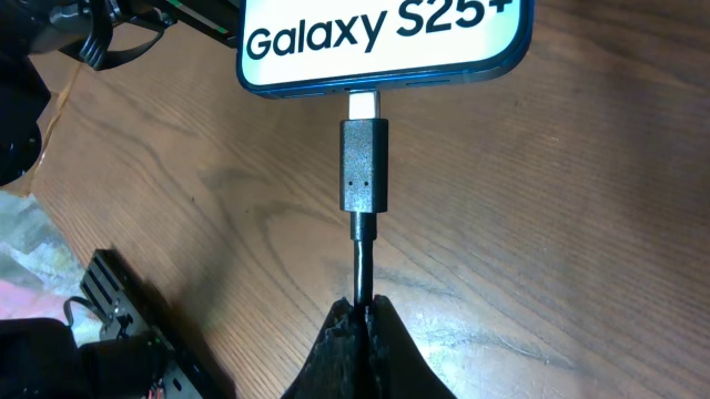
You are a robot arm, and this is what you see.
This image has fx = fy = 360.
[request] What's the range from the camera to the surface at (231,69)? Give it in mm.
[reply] Maybe 435mm.
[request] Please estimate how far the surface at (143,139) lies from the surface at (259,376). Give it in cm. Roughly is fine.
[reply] The distance is about 37cm.
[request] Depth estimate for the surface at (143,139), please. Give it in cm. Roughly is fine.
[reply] Maybe 51cm.
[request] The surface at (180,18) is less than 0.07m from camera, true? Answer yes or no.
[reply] no
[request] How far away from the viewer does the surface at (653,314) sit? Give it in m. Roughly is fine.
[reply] Depth: 0.20m.
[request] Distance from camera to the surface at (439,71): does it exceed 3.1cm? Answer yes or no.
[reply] yes
